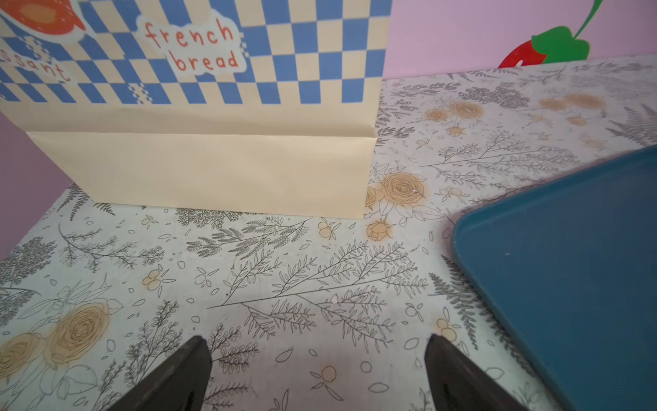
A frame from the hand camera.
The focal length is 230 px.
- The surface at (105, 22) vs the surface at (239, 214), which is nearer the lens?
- the surface at (105, 22)
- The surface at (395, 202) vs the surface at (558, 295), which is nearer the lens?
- the surface at (558, 295)
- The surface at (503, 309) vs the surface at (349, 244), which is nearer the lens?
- the surface at (503, 309)
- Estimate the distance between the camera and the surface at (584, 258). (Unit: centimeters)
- ~15 cm
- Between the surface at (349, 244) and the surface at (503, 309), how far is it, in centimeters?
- ~10 cm
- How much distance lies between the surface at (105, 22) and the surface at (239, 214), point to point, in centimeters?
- ~14 cm
